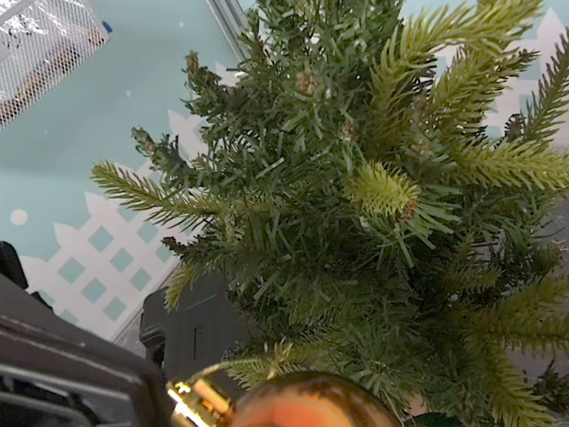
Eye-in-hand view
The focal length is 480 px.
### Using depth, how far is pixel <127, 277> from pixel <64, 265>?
10.3 cm

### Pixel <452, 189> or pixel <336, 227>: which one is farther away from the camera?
pixel <336, 227>

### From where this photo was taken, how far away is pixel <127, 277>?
81.9 cm

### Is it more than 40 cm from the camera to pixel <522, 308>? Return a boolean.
false

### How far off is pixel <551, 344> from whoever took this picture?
20.4 cm

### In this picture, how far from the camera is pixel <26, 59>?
54.2 cm

